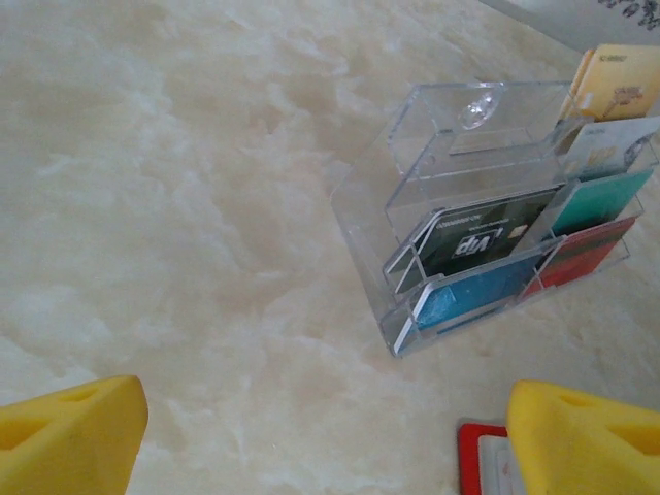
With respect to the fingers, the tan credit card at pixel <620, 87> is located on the right.
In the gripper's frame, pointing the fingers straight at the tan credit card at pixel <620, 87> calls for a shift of 16.5 cm right and 5.6 cm up.
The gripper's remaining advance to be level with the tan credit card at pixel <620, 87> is 17.5 cm.
